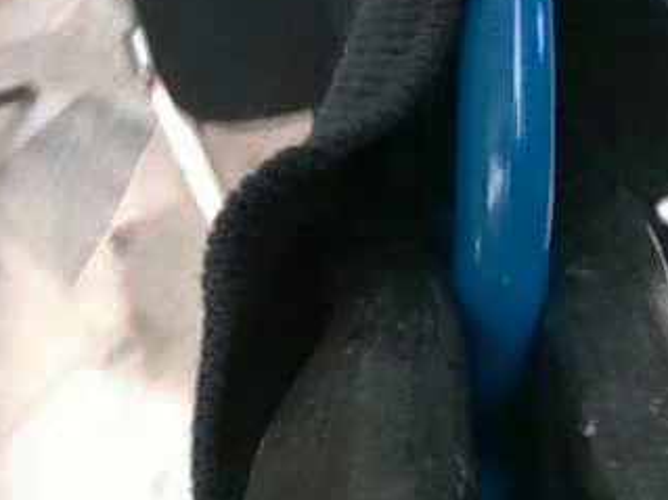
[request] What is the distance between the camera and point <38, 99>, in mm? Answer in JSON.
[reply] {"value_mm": 1080}
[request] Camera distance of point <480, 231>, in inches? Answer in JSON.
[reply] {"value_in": 2.9}
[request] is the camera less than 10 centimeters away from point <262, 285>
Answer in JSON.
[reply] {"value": true}
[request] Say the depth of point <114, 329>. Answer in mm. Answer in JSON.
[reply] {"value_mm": 877}
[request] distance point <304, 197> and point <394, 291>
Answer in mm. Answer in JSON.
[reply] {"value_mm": 12}
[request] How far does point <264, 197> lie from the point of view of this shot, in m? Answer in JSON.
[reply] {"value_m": 0.075}
